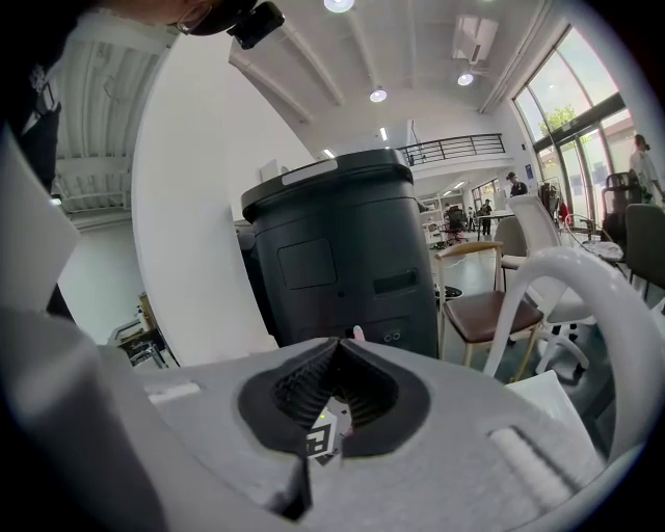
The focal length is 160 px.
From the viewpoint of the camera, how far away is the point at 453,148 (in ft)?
11.66

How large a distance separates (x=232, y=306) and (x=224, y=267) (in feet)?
0.34

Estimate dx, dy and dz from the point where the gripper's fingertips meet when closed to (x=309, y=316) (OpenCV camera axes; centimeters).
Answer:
(-6.9, 10.4, 34.1)

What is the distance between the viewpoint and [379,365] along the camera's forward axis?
0.07 metres

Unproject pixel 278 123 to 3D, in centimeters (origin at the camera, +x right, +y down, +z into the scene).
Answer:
(-93.8, -236.8, 203.6)

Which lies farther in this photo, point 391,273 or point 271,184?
point 391,273

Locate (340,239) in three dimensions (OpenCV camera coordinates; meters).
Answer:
(0.014, -0.061, 0.396)

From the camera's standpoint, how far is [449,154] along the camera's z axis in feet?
12.12

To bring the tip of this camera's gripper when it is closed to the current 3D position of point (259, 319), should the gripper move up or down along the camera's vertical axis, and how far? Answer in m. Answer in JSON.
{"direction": "down", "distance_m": 0.116}

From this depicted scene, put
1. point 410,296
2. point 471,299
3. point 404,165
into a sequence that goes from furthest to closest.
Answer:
1. point 471,299
2. point 410,296
3. point 404,165

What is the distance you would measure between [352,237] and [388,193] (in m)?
0.15

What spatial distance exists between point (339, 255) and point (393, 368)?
34.4cm

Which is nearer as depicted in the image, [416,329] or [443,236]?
[416,329]

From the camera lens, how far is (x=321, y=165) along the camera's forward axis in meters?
0.31

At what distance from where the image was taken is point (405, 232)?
0.38m

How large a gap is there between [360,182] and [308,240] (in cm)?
20.1

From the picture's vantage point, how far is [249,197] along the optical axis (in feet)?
1.20

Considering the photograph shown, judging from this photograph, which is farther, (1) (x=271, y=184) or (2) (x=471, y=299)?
(2) (x=471, y=299)

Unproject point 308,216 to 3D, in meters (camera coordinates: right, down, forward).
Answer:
(-0.070, -0.124, 0.402)

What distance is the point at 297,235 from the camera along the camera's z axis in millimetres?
416

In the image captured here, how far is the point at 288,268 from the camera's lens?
435 millimetres

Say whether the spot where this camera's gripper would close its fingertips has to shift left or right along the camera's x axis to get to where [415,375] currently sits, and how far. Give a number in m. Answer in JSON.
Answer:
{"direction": "right", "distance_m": 0.044}

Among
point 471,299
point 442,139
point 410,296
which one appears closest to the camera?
point 410,296

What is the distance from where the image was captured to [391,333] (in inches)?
16.40

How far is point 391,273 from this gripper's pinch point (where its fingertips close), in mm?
326

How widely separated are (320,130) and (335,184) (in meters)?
6.05

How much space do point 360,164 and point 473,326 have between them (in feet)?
2.33
